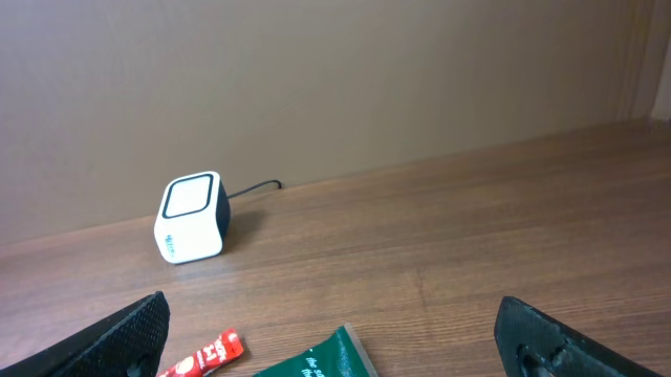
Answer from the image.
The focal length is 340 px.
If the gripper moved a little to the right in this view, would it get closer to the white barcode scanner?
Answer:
no
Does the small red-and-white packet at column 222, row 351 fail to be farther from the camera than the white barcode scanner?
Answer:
yes
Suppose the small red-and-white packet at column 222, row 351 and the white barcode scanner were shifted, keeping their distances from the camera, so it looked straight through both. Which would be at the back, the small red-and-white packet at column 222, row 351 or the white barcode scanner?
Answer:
the white barcode scanner
